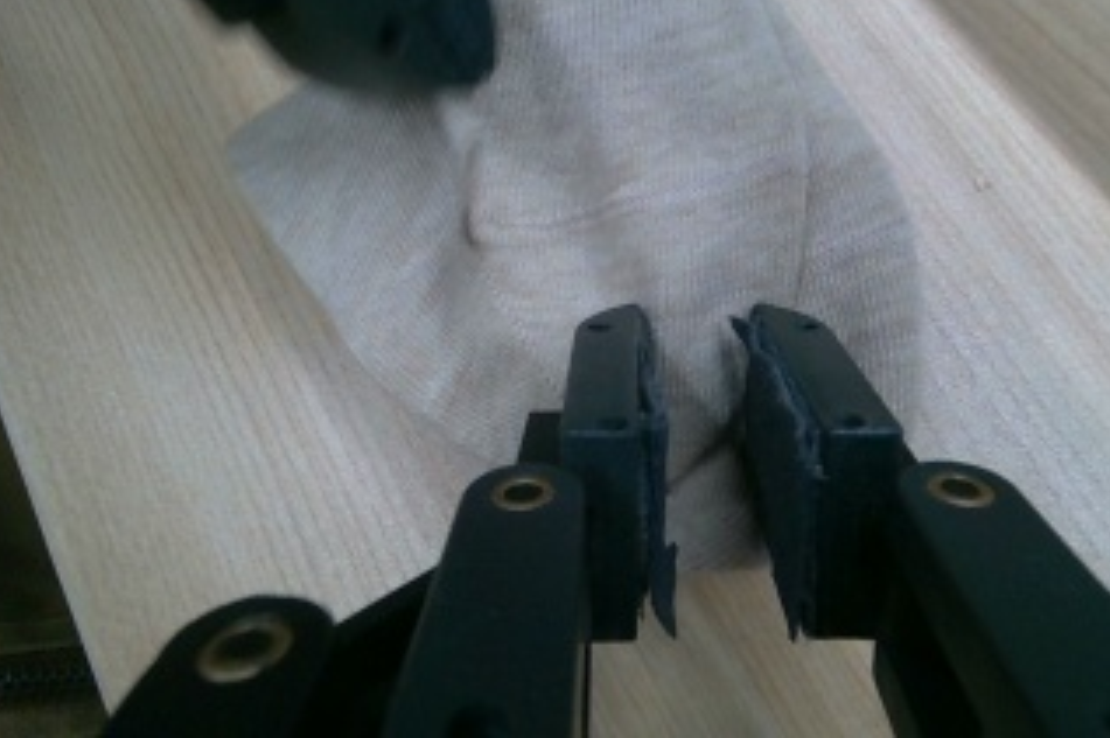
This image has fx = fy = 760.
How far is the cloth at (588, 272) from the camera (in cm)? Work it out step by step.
Actual size ≈ 6.6 cm
Edge pixels: (400, 404), (839, 97)
Apparent size = √((839 − 400)² + (404 − 97)²) = 536 px
Depth = focal length × actual size / apparent size = 760 × 6.6 / 536 = 9.4 cm
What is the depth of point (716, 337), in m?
0.090
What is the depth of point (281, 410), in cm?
12.2
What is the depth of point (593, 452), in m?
0.066
